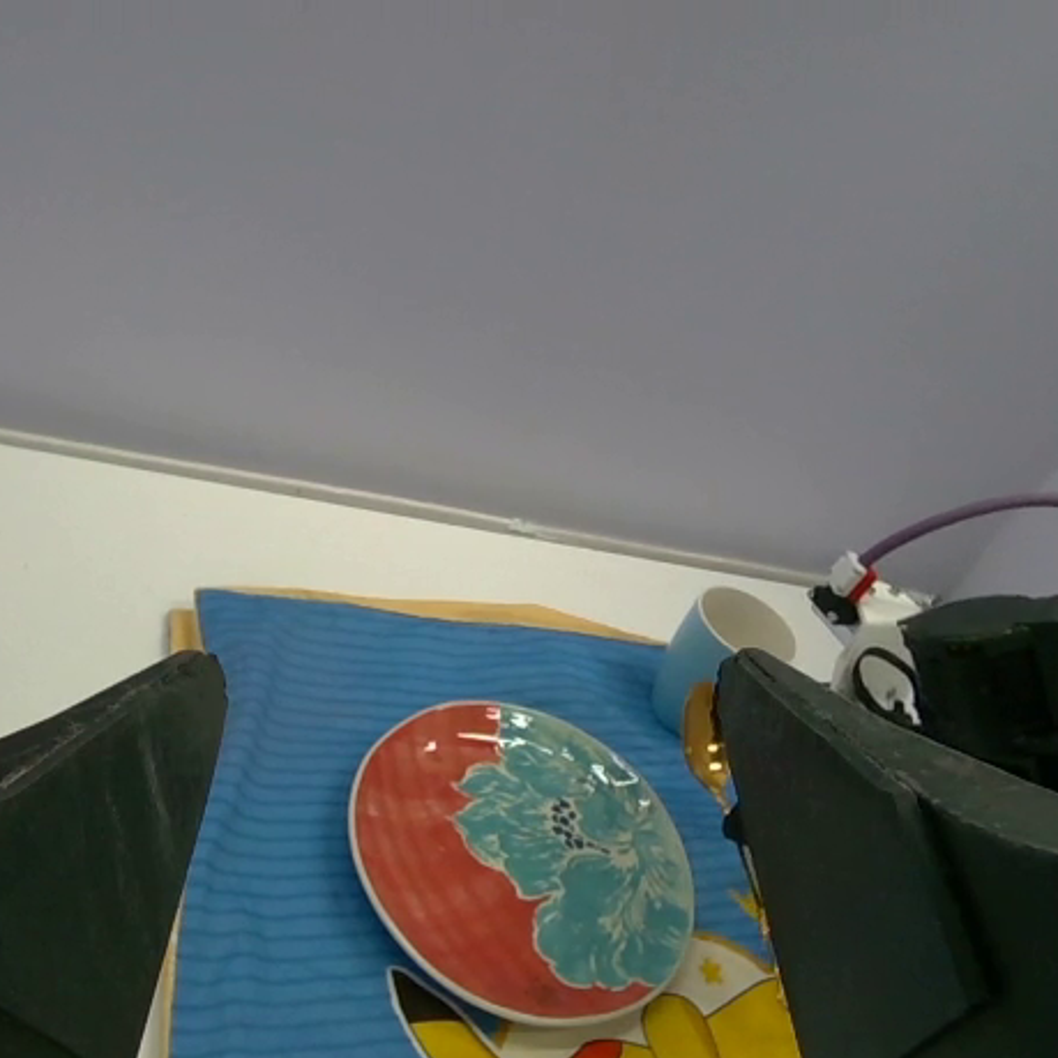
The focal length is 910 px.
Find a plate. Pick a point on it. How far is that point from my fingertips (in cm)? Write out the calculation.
Where the fingertips would meet: pixel (470, 664), depth ≈ 14.9 cm
Plate: pixel (522, 860), depth ≈ 53.9 cm
Ahead = object depth - fingertip depth = 53.9 - 14.9 = 39.0 cm
Right of the fingertips ≈ 1.5 cm
Down from the fingertips ≈ 16.0 cm
Total distance = √(ahead² + right² + down²) = √(39.0² + 1.5² + 16.0²) = 42.2 cm
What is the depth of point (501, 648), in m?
0.67
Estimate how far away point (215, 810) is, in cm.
47.4
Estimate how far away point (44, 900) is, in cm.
9.4
